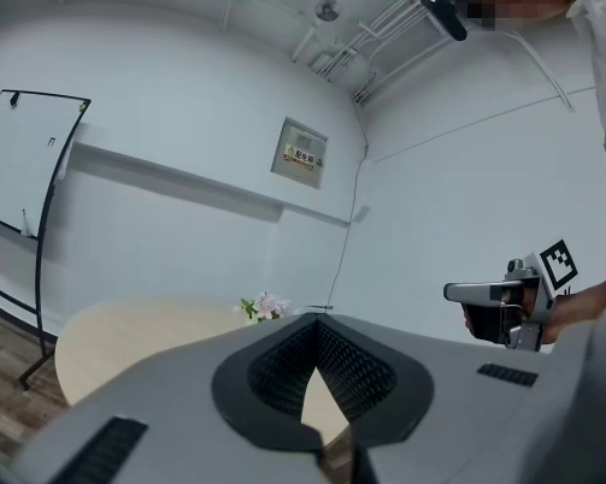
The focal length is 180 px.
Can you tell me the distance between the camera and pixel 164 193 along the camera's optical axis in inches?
43.66

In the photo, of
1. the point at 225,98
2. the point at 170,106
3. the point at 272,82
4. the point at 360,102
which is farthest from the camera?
the point at 360,102

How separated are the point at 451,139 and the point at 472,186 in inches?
17.10

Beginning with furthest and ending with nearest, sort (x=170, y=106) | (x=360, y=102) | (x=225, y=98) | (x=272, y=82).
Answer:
(x=360, y=102) > (x=272, y=82) > (x=225, y=98) > (x=170, y=106)

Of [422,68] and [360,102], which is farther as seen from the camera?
[360,102]

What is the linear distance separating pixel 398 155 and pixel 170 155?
183.3cm

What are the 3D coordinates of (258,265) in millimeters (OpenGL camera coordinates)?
(-359, -192, -1459)

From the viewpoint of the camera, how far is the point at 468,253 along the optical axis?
0.889 metres

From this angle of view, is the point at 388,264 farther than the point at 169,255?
Yes

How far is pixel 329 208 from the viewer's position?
5.212 ft

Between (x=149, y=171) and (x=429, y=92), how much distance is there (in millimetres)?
2451

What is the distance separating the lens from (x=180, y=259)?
3.867 ft

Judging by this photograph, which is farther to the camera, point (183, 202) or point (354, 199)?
point (354, 199)

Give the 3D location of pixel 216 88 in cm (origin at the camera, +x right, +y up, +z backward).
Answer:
(-71.2, 120.8, -109.0)

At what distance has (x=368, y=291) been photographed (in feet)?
4.968

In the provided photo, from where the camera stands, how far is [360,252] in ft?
5.481

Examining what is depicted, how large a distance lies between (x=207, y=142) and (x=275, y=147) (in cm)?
52.1

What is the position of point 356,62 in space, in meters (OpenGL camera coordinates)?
(0.546, 1.869, -1.336)

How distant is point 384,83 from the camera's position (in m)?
1.501

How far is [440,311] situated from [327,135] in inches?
68.81

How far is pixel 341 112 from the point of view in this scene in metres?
1.690

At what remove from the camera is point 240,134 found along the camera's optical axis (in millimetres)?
1214

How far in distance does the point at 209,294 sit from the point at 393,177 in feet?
5.910
